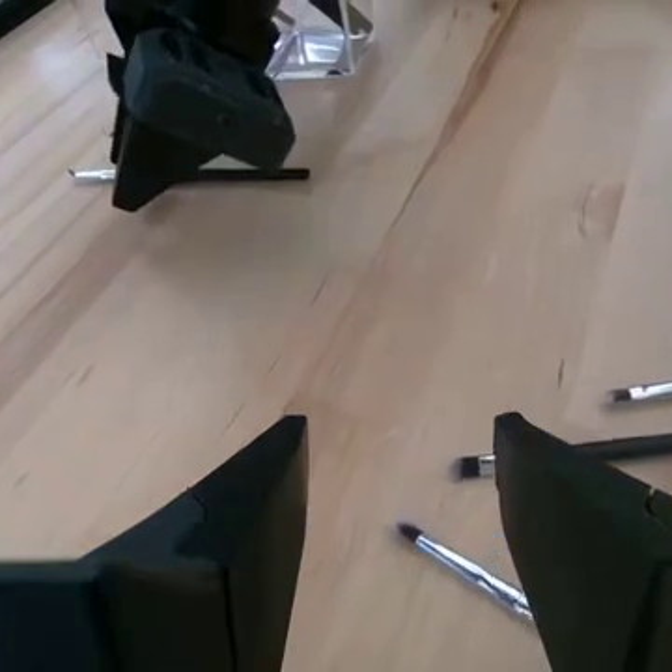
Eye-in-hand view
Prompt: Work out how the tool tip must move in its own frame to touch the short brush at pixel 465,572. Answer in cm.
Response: 2.4 cm right; 6.9 cm down; 4.7 cm forward

